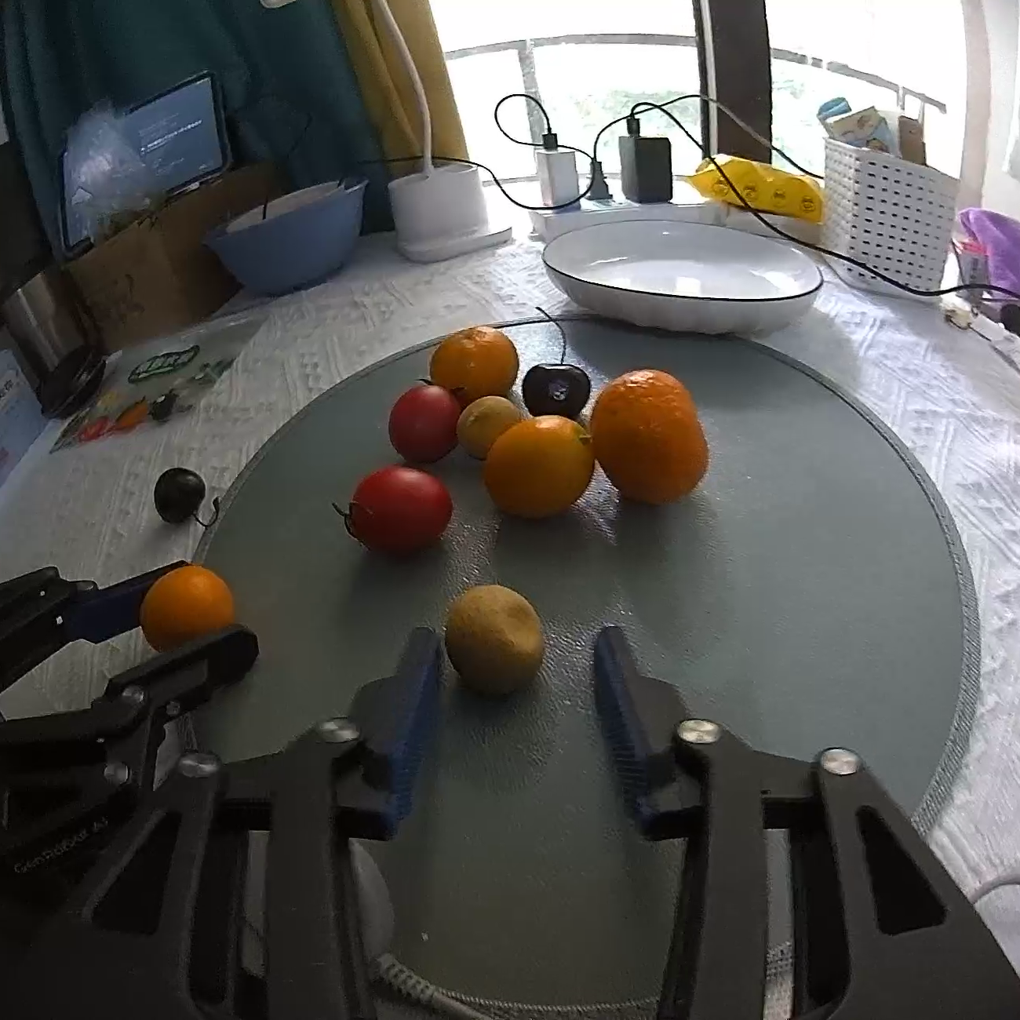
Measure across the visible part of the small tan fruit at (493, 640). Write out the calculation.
Physical size: about 2.9 cm
Edges: (493, 585), (493, 696)
Size in the image = 696 - 585 = 111 px
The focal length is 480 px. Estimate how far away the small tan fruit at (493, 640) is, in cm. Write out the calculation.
Distance from the camera = focal length * physical size / size in the image = 480 * 2.9 / 111 = 12.5 cm
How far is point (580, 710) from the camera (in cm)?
11.9
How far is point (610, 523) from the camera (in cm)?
15.9
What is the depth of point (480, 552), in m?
0.159
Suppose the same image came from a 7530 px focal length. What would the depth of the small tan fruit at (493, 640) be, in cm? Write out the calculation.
Distance from the camera = focal length * physical size / size in the image = 7530 * 2.9 / 111 = 196.7 cm
